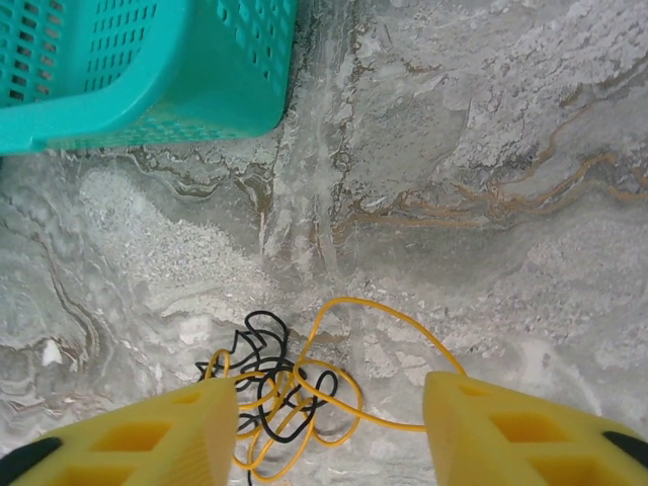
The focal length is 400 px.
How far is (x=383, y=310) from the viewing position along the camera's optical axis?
0.580ft

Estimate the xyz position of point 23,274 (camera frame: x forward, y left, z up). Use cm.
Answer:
(30.0, 23.2, -2.4)

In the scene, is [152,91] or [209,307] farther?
[209,307]

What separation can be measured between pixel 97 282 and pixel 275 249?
0.463 ft

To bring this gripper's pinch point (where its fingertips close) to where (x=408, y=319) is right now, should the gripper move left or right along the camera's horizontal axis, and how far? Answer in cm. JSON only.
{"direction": "right", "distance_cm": 3.5}

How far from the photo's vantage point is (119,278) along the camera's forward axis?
254 mm

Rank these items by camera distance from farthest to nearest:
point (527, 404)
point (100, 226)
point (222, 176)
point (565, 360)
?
point (100, 226)
point (222, 176)
point (565, 360)
point (527, 404)

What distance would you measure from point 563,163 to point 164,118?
0.512 feet

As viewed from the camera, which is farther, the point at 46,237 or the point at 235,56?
the point at 46,237

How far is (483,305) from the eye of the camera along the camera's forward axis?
160mm

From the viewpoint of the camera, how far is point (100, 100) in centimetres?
11.3

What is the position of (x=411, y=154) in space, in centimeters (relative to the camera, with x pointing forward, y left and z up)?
(18.0, -3.9, 4.1)

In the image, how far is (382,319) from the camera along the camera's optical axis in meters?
0.18

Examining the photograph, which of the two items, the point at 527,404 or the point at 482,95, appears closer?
the point at 527,404

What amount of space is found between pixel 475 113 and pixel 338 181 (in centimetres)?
6.8

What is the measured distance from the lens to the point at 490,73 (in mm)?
169

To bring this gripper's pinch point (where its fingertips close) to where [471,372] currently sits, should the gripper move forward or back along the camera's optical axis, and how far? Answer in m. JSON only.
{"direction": "forward", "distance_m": 0.066}

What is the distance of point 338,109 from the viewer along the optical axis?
0.20 metres

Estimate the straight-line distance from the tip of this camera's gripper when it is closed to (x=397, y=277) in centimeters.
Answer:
9.1

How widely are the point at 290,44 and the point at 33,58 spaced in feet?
0.66

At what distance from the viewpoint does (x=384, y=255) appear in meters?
0.18

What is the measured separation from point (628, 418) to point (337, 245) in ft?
0.42

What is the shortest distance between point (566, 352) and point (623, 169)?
0.07 meters

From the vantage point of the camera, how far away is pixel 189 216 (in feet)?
0.77

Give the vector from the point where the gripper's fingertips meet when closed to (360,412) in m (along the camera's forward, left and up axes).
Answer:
(0.080, -0.015, -0.039)

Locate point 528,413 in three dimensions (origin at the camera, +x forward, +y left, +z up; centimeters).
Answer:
(7.1, -3.7, -3.1)

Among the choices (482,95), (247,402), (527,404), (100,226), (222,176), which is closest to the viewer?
(527,404)
